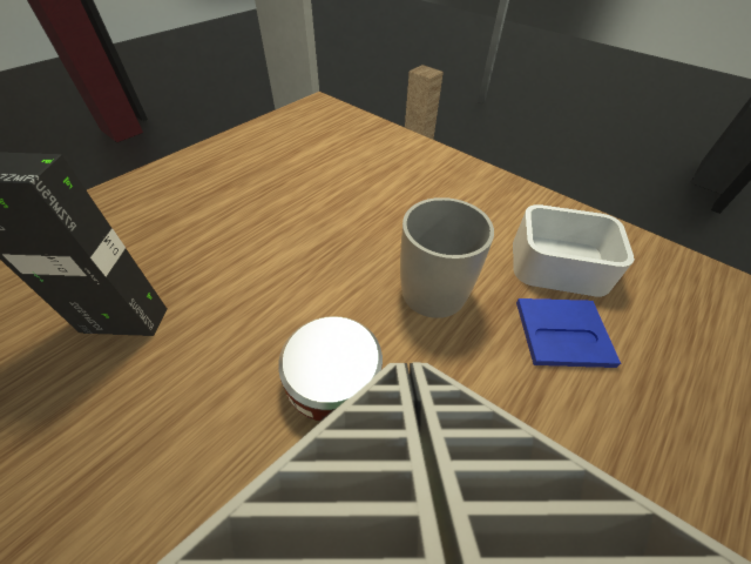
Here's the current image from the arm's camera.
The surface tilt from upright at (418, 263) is 1 deg.
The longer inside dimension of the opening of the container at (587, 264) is 9.1 centimetres.
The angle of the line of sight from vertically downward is 41 deg.
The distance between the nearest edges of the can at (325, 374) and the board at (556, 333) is 13.9 centimetres.
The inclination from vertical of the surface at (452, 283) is 2 deg.
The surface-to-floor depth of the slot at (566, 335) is 0.4 centimetres.
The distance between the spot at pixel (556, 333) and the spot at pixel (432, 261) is 15.2 centimetres.
